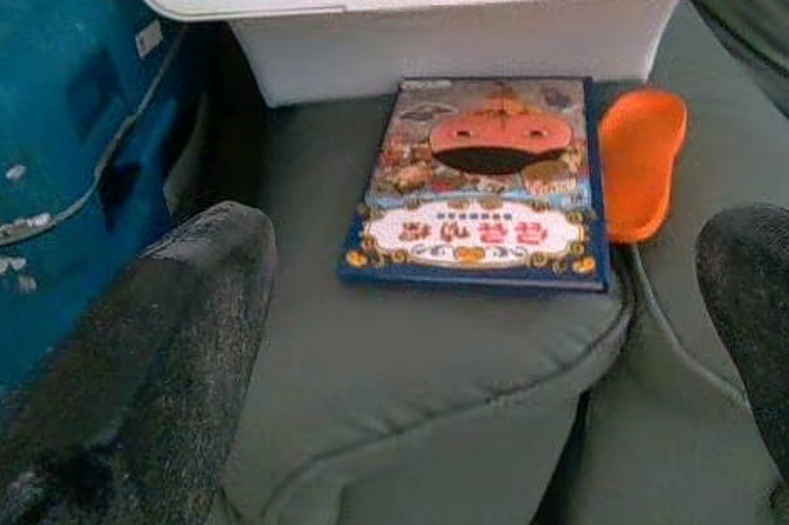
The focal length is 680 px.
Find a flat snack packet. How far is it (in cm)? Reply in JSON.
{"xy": [484, 190], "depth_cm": 38.8}
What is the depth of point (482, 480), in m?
0.437
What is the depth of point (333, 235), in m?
0.389
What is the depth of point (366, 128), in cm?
46.4
